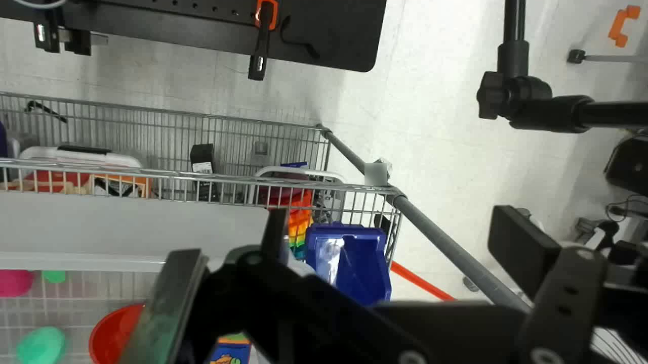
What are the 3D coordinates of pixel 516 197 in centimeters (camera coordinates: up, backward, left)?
(-6.0, -160.2, -82.2)

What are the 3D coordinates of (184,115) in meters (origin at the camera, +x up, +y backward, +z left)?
(0.217, -1.171, 0.446)

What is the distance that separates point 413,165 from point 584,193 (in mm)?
854

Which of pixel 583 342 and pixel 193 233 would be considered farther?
pixel 193 233

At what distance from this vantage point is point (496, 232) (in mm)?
155

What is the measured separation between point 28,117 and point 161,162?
1.248 ft

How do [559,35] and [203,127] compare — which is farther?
[559,35]

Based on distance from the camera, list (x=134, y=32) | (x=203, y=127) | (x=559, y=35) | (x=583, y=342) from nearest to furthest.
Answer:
(x=583, y=342) → (x=134, y=32) → (x=203, y=127) → (x=559, y=35)

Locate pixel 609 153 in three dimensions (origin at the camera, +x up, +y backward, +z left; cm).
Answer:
(13.2, -162.0, -123.7)

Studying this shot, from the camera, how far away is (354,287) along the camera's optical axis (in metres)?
0.65

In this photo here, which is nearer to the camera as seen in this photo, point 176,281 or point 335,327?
point 335,327

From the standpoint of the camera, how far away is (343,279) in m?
0.65

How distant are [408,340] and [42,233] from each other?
1.620ft

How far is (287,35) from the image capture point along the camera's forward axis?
636mm

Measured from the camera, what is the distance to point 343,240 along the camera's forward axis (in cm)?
63.2

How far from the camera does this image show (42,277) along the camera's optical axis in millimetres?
611

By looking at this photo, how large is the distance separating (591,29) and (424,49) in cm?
68.5

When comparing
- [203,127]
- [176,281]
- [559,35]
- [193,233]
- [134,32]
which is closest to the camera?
[176,281]

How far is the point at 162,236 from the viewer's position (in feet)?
1.59

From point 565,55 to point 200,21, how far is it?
140.9cm

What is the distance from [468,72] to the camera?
1.37 metres

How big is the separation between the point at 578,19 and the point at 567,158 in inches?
21.70

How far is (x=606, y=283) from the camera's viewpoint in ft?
0.36
